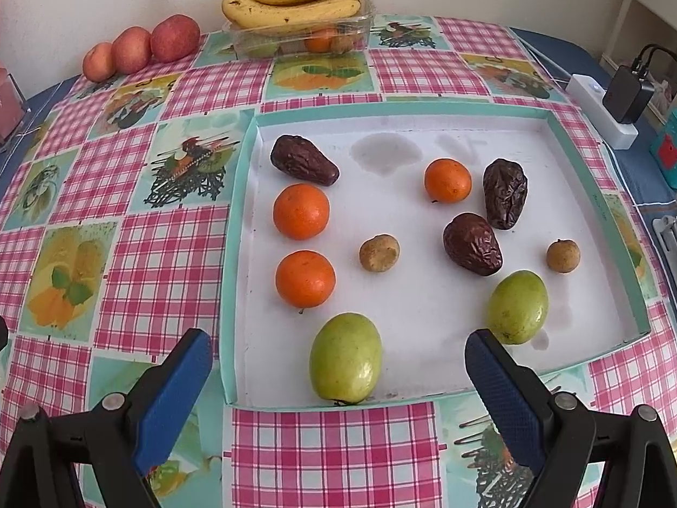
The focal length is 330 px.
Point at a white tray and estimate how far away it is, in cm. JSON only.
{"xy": [426, 304], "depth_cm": 20.7}
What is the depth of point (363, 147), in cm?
28.0
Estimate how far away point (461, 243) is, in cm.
20.0
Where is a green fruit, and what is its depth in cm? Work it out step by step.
Position in the image: (345, 360)
Edges: (311, 351), (380, 364)
Size in pixels = √((380 − 311)² + (364 − 351)²) = 70 px
Actual size ≈ 3.7 cm
Distance = focal length × actual size / size in pixels = 330 × 3.7 / 70 = 17.4 cm
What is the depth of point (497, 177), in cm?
22.2
